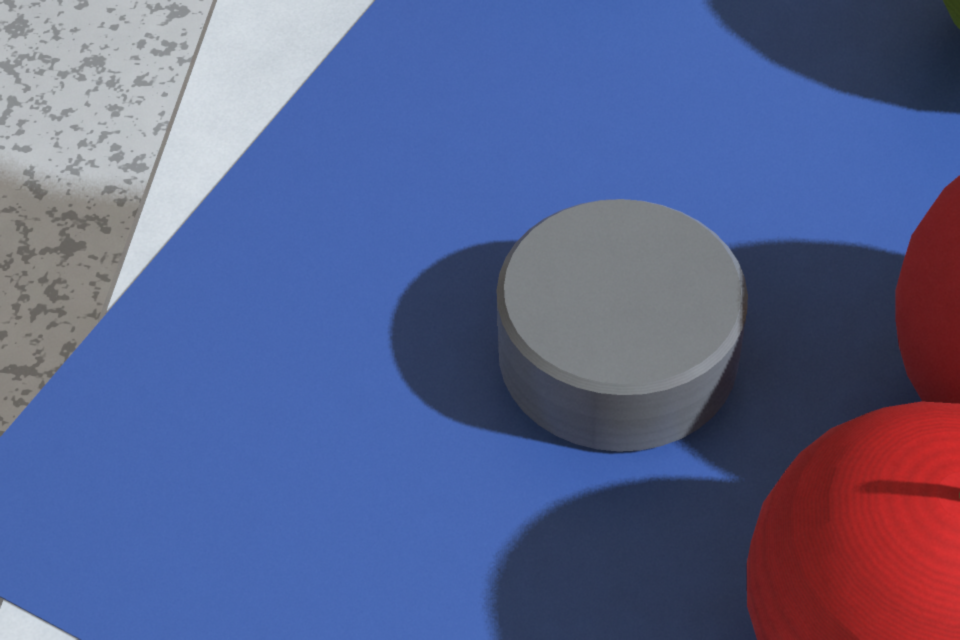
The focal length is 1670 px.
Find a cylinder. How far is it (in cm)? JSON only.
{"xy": [620, 324], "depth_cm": 32.4}
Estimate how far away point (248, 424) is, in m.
0.339
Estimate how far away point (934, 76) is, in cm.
39.4
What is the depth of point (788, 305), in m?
0.354
